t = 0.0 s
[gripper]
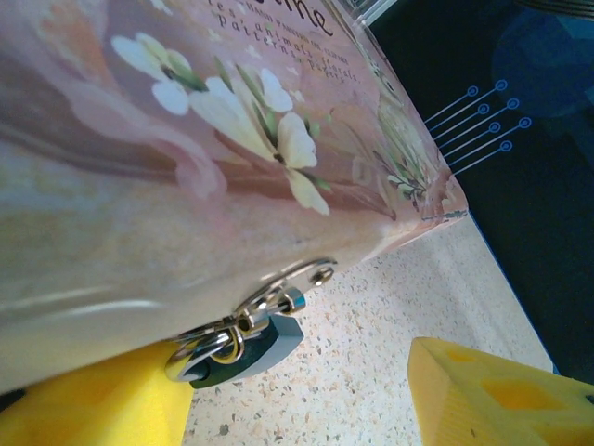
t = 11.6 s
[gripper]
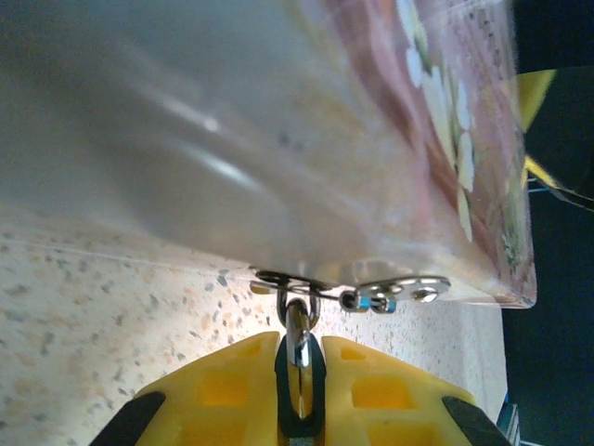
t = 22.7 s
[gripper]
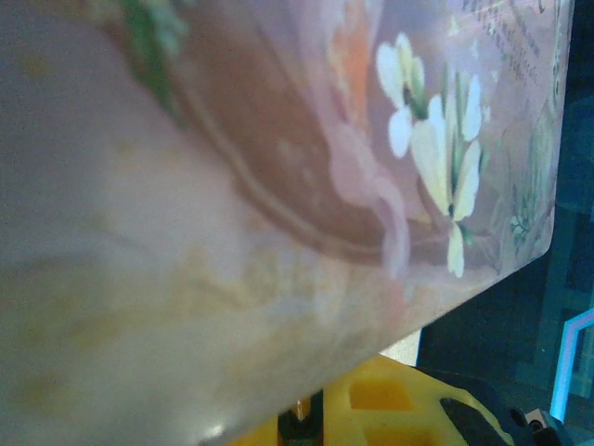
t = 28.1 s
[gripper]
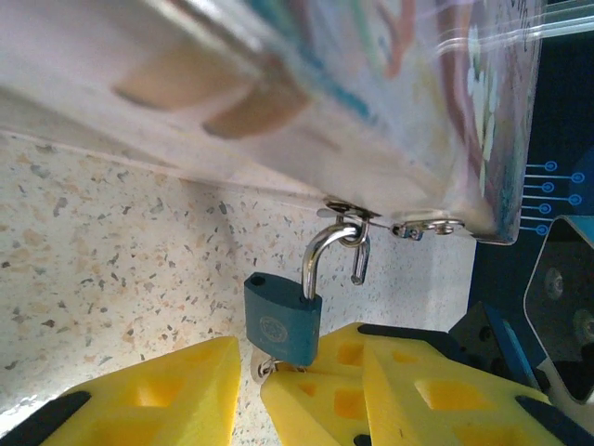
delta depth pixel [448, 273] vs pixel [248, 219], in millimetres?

314 millimeters

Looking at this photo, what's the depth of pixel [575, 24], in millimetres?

606 millimeters

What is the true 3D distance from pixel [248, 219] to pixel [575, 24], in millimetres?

751 millimeters

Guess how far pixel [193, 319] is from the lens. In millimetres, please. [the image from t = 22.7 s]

44 millimeters

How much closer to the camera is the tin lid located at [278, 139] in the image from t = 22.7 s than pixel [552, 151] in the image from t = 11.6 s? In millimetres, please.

117 millimeters

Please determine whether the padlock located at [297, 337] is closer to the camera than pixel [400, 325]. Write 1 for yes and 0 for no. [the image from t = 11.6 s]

1

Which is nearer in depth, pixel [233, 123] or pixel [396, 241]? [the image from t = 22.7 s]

pixel [233, 123]

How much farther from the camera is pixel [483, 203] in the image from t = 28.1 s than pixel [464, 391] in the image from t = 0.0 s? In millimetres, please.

21 millimeters

